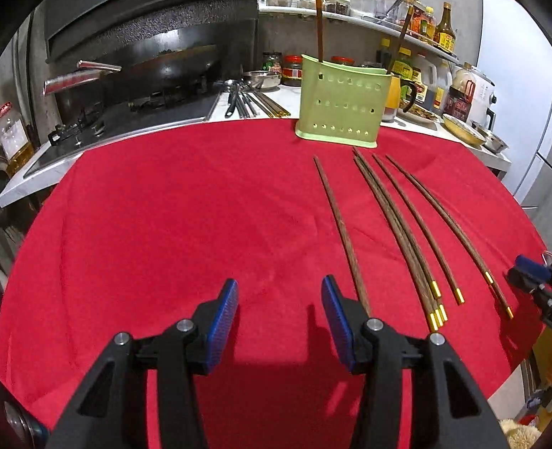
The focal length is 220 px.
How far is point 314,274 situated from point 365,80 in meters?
0.275

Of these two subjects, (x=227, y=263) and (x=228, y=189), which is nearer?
(x=227, y=263)

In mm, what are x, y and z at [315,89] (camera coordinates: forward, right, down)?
(271, 56, -194)

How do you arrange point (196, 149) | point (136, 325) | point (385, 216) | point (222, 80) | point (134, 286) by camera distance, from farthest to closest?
point (222, 80), point (196, 149), point (385, 216), point (134, 286), point (136, 325)

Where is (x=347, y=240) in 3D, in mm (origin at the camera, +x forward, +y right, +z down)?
(191, 64, 15)

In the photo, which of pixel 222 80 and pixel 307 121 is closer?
pixel 307 121

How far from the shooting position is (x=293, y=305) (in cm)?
15.2

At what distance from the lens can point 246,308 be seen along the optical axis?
15.0cm

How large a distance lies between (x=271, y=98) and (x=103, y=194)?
44.9 centimetres

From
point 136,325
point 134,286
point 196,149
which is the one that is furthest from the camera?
point 196,149

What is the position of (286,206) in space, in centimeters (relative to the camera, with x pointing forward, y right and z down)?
(22.2, 1.1, -1.8)

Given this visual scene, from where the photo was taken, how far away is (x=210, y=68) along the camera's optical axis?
0.475 m

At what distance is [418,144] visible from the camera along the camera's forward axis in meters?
0.370

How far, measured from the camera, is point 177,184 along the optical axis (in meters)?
0.245

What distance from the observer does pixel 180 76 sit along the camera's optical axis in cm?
40.9

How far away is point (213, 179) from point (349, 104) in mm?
224

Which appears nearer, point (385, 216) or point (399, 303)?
point (399, 303)

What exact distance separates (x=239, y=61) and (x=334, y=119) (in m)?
0.557

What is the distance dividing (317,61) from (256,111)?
22.1 cm

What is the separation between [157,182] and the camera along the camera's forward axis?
0.816 feet

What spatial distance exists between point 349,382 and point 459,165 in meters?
0.468

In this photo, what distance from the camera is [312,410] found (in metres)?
0.100

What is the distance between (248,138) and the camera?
327 millimetres
